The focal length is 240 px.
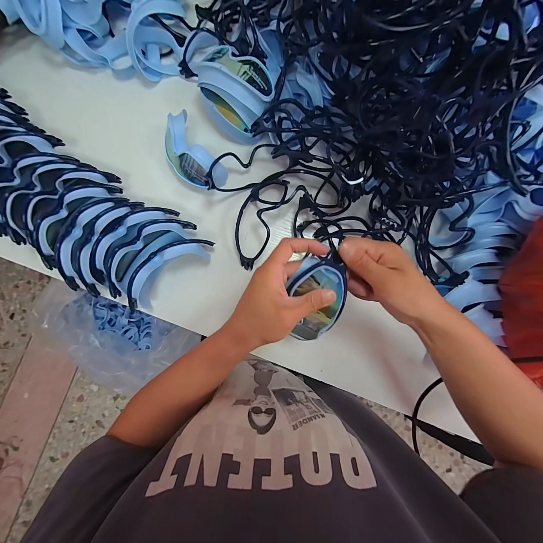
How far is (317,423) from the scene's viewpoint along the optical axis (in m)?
0.222

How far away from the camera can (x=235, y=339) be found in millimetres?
235

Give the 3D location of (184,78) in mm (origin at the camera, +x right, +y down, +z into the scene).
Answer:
(-151, -334, 415)

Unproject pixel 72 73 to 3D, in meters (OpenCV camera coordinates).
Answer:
(-0.349, -0.347, 0.419)

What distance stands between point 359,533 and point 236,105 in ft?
1.561

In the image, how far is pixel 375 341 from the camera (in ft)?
1.290

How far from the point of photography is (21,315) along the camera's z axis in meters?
1.158

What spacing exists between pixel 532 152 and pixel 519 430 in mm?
362

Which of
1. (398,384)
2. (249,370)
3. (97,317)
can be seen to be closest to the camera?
(249,370)

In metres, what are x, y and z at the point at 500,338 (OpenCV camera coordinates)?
(0.315, 0.092, 0.328)

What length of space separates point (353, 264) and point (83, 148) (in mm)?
465

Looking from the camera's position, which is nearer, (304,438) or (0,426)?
(304,438)

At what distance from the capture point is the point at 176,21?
42.4 cm

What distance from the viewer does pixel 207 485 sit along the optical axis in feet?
0.582

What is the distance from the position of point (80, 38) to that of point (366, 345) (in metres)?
0.676

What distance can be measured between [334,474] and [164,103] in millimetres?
552

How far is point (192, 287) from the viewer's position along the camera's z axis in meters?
0.394

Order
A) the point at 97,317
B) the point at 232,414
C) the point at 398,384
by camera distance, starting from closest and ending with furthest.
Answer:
the point at 232,414 < the point at 398,384 < the point at 97,317

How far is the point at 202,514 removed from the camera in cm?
16.2

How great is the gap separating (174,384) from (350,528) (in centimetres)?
19.2

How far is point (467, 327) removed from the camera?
0.770 feet

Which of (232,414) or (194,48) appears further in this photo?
(194,48)

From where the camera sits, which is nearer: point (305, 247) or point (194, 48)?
point (305, 247)
